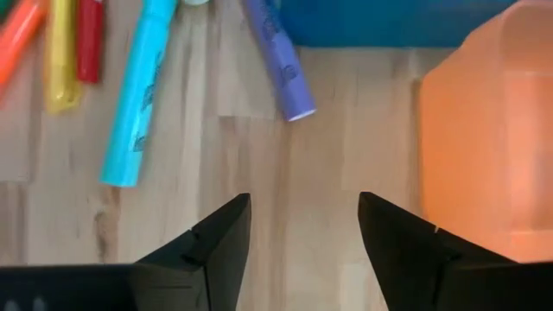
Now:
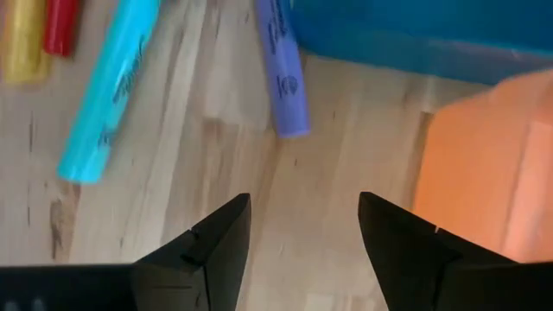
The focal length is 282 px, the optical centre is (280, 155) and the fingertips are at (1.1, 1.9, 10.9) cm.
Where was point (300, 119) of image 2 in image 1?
[304, 101]
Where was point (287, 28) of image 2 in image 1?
[279, 28]
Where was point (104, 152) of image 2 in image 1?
[137, 158]
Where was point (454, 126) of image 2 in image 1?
[439, 83]
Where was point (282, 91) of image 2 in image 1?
[284, 79]
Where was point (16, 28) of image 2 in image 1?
[53, 63]
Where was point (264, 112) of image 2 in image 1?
[271, 103]
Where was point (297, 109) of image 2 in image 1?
[300, 92]
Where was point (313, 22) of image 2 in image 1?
[300, 18]
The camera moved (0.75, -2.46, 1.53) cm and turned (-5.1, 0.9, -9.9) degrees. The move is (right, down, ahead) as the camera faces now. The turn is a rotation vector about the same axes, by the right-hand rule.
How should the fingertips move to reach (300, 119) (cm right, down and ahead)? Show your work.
Match in image 1: (304, 101)
Lens distortion: small
Corrected for the turn = (304, 101) rotated by (5.1, -0.9, 9.9) degrees = (311, 79)
Shift in y = 79 - 119 = -40 px
Pixels from centre = 79 - 155 = -76 px
Depth = (focal length * move down - pixels from centre * move ahead) / shift = (282 * (-2.46) - (-76) * 1.53) / (-40) = (-693.72 - (-116.28)) / (-40) = -577.44 / (-40) = 14.4 cm
Right of the camera = (x - centre x) * depth / focal length = (300 - 280) * 14.4 / 282 = 1.0 cm
Down from the camera = (y - centre y) * depth / focal length = (119 - 155) * 14.4 / 282 = -1.8 cm
Offset = (right, down, depth) - fingertips = (1.0, -1.8, 14.4) - (1.1, 1.9, 10.9) = (-0.1, -3.7, 3.5) cm
Would closing now pinch that exact spot? no
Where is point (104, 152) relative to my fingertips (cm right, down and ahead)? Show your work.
Match in image 1: (137, 158)
Lens distortion: small
Corrected for the turn = (137, 158) rotated by (5.1, -0.9, 9.9) degrees = (134, 107)
Shift in y = 107 - 152 = -45 px
Pixels from centre = 107 - 155 = -48 px
Depth = (focal length * move down - pixels from centre * move ahead) / shift = (282 * (-2.46) - (-48) * 1.53) / (-45) = (-693.72 - (-73.44)) / (-45) = -620.28 / (-45) = 13.8 cm
Right of the camera = (x - centre x) * depth / focal length = (104 - 280) * 13.8 / 282 = -8.6 cm
Down from the camera = (y - centre y) * depth / focal length = (152 - 155) * 13.8 / 282 = -0.1 cm
Offset = (right, down, depth) - fingertips = (-8.6, -0.1, 13.8) - (1.1, 1.9, 10.9) = (-9.7, -2.0, 2.9) cm
Would closing now pinch that exact spot? no
